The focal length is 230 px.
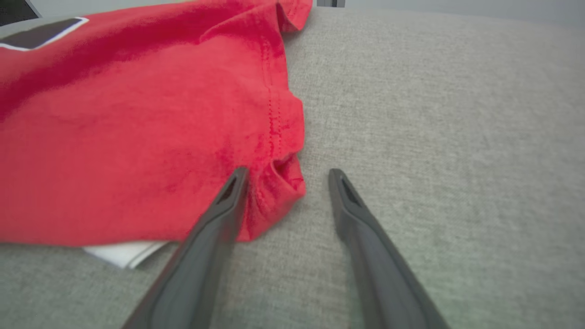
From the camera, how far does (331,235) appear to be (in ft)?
0.282

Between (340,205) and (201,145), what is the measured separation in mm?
71

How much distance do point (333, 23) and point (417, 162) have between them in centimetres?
15.8

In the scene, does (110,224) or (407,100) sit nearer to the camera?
(110,224)

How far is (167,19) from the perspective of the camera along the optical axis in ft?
0.542

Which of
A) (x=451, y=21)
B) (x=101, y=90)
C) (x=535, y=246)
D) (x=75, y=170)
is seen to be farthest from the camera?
(x=451, y=21)

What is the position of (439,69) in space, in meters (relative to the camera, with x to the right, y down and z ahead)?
(0.100, -0.062, 0.147)

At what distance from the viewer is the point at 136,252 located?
0.085m

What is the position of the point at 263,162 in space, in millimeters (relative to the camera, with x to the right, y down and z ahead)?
(-13, 0, 105)

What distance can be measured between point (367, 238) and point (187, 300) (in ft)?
0.174

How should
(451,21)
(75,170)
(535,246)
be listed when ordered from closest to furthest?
(535,246)
(75,170)
(451,21)

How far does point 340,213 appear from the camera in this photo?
8.2cm

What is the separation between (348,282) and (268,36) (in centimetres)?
16.3

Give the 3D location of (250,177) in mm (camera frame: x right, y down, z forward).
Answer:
(-18, 7, 101)

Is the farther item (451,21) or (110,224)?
(451,21)

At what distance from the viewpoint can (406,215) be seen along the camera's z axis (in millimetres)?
88

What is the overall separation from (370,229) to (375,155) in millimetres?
45

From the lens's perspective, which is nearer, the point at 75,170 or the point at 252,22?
the point at 75,170

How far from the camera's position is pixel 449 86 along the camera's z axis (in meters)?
0.134

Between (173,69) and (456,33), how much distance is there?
0.739 feet

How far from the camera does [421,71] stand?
145 millimetres

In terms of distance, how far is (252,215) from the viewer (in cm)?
9.1

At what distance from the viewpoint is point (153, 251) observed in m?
0.087
